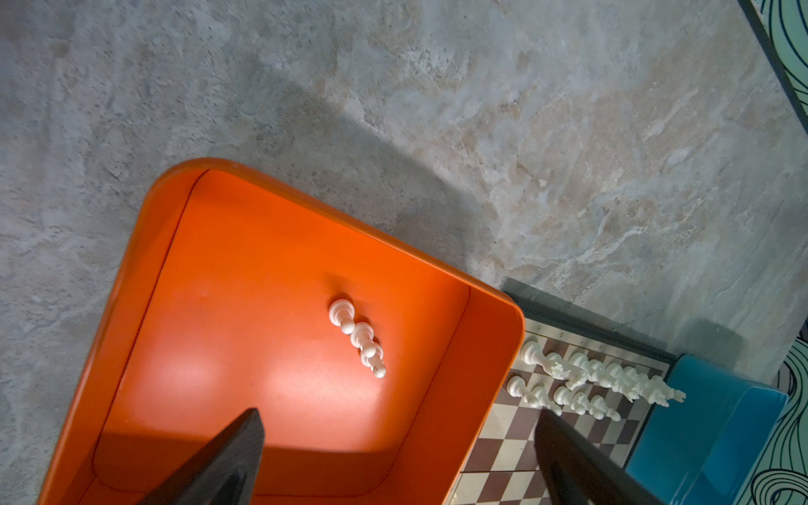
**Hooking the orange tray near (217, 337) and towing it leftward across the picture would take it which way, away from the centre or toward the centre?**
Away from the centre.

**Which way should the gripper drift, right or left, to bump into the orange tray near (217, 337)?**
Left.

